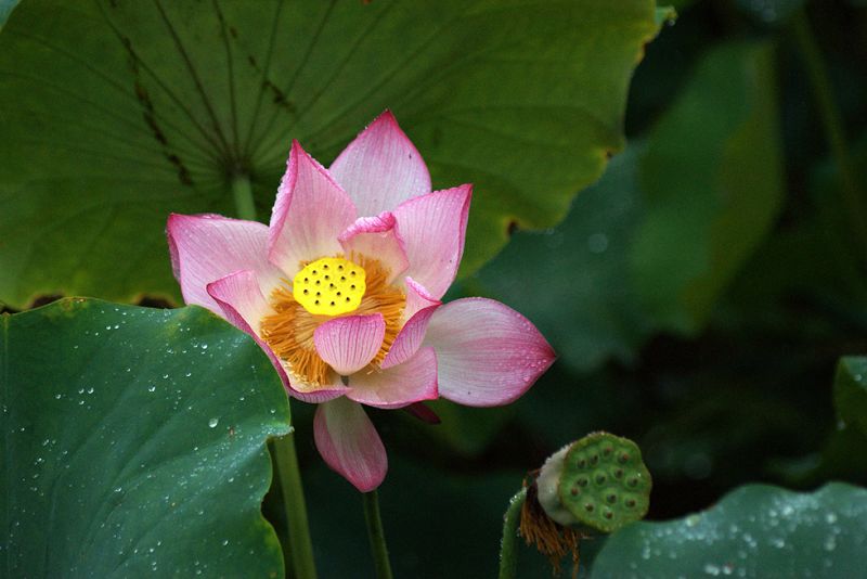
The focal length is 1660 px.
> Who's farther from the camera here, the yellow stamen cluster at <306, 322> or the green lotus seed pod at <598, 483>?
the yellow stamen cluster
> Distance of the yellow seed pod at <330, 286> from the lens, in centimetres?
roughly 82.5 cm
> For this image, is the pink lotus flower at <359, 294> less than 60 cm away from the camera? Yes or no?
no
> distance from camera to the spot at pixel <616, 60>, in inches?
roughly 36.0 in
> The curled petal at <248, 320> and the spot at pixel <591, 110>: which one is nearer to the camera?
the curled petal at <248, 320>
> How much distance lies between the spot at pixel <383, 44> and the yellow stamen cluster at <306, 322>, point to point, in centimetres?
roughly 15.9 cm
